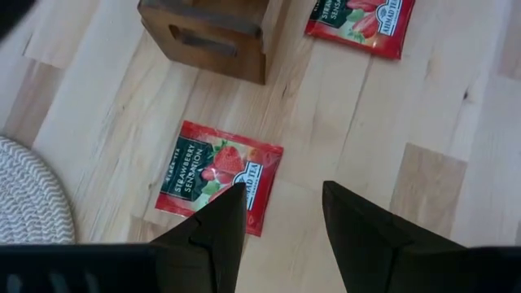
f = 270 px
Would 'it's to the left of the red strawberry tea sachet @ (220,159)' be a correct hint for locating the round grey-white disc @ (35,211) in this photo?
Yes.

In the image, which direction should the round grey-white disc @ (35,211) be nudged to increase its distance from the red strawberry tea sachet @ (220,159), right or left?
Left.

